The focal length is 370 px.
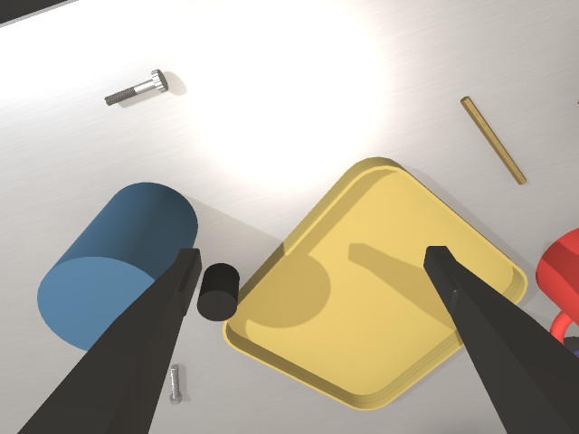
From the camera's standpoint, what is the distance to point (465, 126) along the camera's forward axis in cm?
23.5

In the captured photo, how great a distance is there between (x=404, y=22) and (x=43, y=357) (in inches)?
13.97

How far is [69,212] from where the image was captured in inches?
9.62

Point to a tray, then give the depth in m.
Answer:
(364, 288), 0.286 m

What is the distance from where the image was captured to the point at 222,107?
22.0 centimetres

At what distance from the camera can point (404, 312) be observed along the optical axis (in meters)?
0.299

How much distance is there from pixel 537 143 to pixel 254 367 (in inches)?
10.74

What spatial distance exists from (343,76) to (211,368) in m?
0.254

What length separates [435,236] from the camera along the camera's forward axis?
26.8 centimetres

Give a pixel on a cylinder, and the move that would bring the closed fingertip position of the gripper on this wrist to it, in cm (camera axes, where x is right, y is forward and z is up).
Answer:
(115, 260), offset (-8.7, -0.2, -0.1)

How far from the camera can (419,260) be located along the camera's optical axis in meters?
0.277

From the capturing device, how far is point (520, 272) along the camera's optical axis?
27.0 cm

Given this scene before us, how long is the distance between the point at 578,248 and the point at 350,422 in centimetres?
25.1

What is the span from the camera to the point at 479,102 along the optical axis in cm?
22.9

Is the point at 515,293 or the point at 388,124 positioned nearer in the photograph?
the point at 388,124

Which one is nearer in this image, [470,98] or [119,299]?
[119,299]

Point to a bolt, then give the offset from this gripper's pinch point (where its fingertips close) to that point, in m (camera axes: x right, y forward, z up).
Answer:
[140, 89], offset (-0.092, 0.039, 0.088)

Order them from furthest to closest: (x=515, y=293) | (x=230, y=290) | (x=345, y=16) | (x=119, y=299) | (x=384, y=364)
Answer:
(x=384, y=364)
(x=515, y=293)
(x=230, y=290)
(x=345, y=16)
(x=119, y=299)

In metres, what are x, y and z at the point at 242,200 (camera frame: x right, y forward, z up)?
(-0.031, 0.249, 0.011)

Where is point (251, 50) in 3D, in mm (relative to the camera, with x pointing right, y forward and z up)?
(-21, 207, 93)

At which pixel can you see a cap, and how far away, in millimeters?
[219, 292], 243 millimeters
